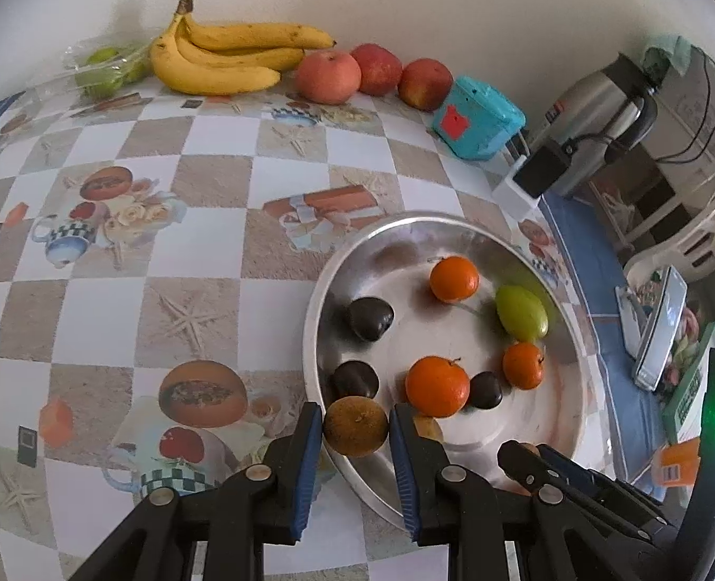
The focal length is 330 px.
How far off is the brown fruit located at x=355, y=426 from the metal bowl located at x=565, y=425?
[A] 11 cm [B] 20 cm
B
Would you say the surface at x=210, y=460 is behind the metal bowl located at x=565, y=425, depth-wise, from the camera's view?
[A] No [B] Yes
A
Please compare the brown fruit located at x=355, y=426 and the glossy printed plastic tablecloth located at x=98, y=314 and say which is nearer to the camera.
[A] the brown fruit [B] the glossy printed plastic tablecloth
A
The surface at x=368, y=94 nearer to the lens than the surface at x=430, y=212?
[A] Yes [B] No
B
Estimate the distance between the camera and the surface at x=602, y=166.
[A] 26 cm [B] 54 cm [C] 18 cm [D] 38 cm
D
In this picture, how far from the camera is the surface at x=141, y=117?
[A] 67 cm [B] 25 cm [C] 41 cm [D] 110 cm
B
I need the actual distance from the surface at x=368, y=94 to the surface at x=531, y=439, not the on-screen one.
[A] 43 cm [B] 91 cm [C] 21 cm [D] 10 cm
A
